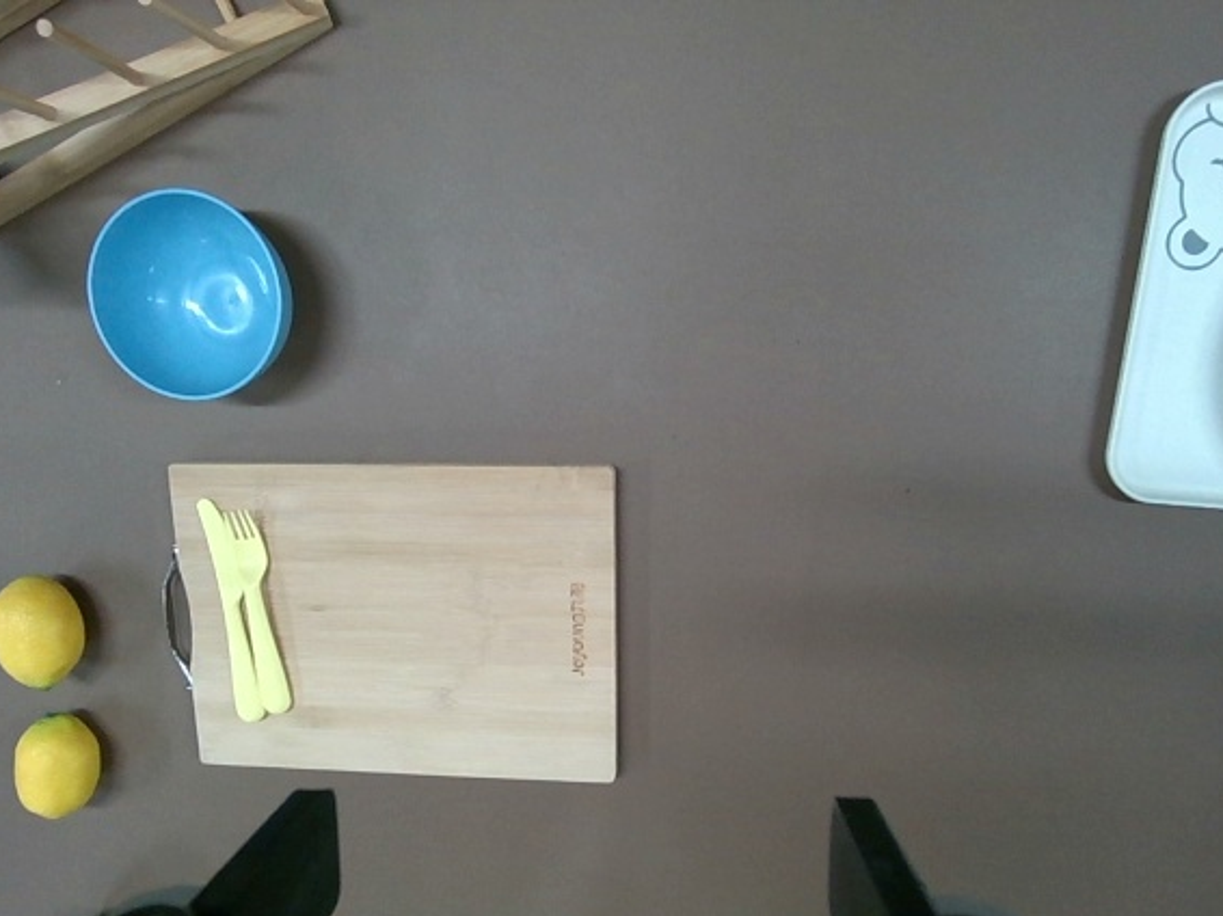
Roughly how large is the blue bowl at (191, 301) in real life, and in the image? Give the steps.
Real span ≈ 13.1 cm
Edge pixels: (118, 362), (254, 226)
Span in pixels = √((254 - 118)² + (362 - 226)²) = 192 px
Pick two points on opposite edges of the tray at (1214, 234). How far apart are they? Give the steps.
Real span ≈ 27.0 cm
Edge pixels: (1214, 83), (1214, 506)
Span in pixels = 506 - 83 = 423 px
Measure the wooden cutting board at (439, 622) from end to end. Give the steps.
Real span ≈ 32.4 cm
Edge pixels: (192, 620), (615, 624)
Span in pixels = √((615 - 192)² + (624 - 620)²) = 423 px
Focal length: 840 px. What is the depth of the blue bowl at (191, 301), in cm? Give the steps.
Depth = focal length × real span / span in pixels = 840 × 13.1 / 192 = 57.3 cm
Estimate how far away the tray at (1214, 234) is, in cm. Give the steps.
Depth = focal length × real span / span in pixels = 840 × 27.0 / 423 = 53.6 cm
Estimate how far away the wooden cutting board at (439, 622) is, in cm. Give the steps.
Depth = focal length × real span / span in pixels = 840 × 32.4 / 423 = 64.3 cm
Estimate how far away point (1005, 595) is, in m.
0.59
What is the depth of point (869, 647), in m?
0.61
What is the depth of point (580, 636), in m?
0.61
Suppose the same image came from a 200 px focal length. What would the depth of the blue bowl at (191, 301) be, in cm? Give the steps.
Depth = focal length × real span / span in pixels = 200 × 13.1 / 192 = 13.6 cm
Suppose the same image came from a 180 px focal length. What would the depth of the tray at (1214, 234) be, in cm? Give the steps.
Depth = focal length × real span / span in pixels = 180 × 27.0 / 423 = 11.5 cm
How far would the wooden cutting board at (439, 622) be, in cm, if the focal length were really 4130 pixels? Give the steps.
Depth = focal length × real span / span in pixels = 4130 × 32.4 / 423 = 316.3 cm
